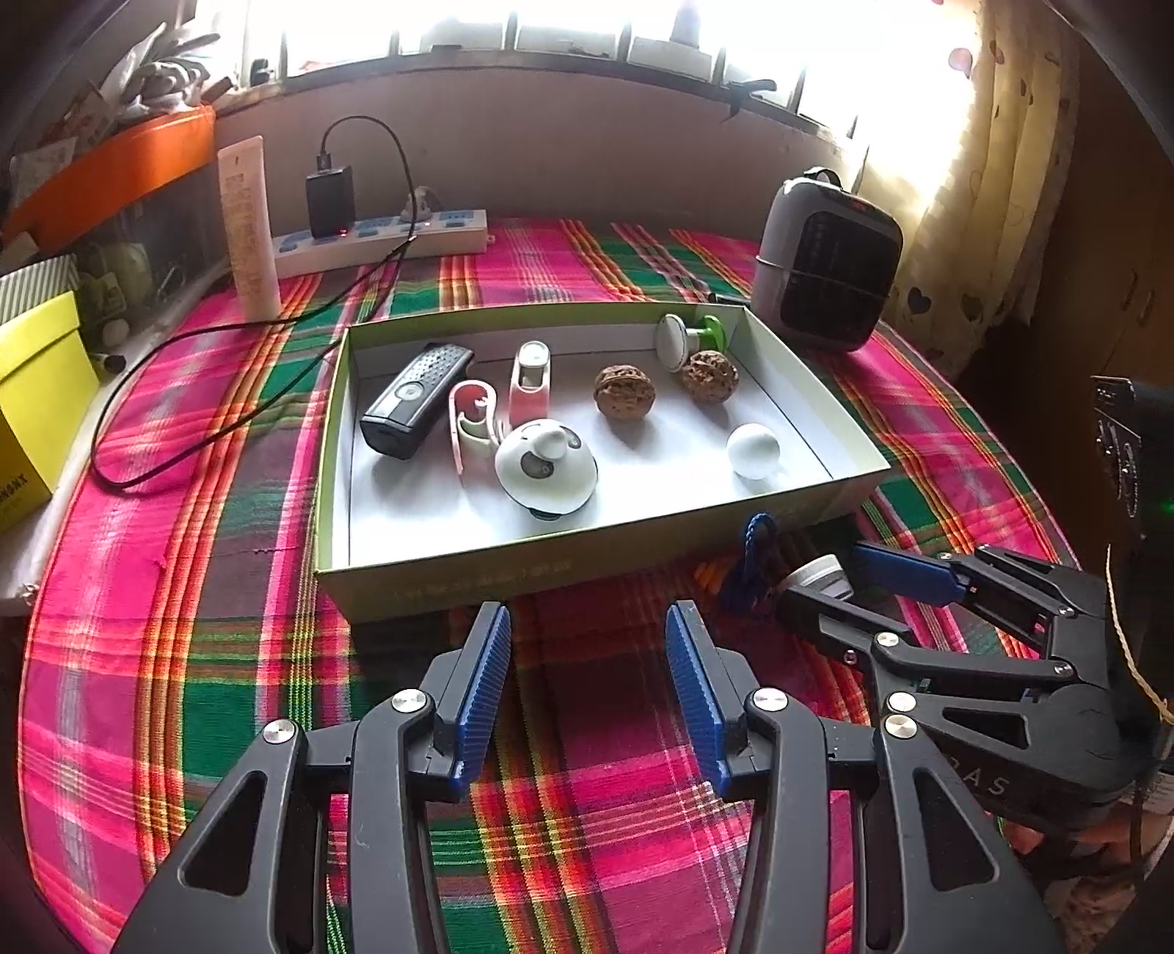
If the picture were mirrored horizontally, on which side of the black remote would the walnut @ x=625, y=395 show up, left or right?
Left
For the black remote to have a larger x coordinate than the walnut, which way must the x-axis increase across the image: right or left?
Left
